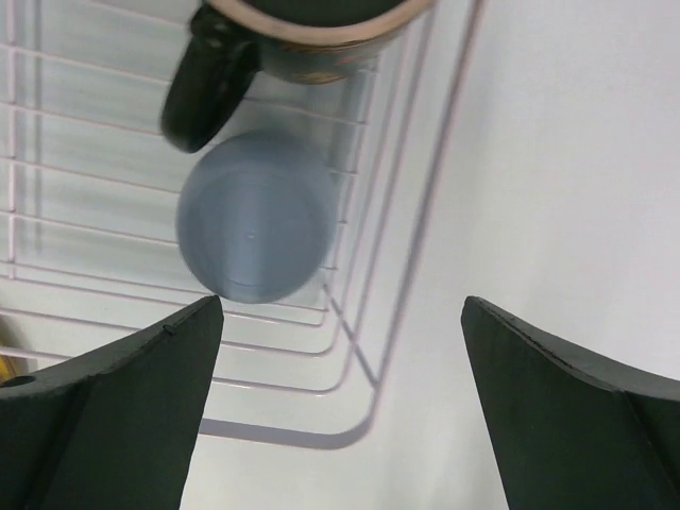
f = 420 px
Of the dark mug near (309, 26) and the pale blue cup near (256, 227), is the latter farther from the camera? Answer in JSON.
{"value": true}

Of the spot at pixel (192, 228) and the spot at pixel (530, 410), is the latter farther from the camera? Answer in JSON.
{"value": false}

Of the spot at pixel (397, 335) and the spot at pixel (81, 124), is the latter farther from the camera? Answer in JSON.
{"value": false}

Does the spot at pixel (414, 36) sit beyond the 0.1 metres mark from the camera? Answer in JSON.
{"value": true}

Quick one: depth of the spot at pixel (64, 41)? Measure in meters. Answer in JSON.
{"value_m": 0.237}

What's the distance to the spot at pixel (85, 40) from the camera position? Measure in meters. Answer in JSON.
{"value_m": 0.238}

Based on this photo, what's the distance between the pale blue cup near (256, 227) and the dark mug near (309, 26)? Measure in meters. Answer in JSON.
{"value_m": 0.066}

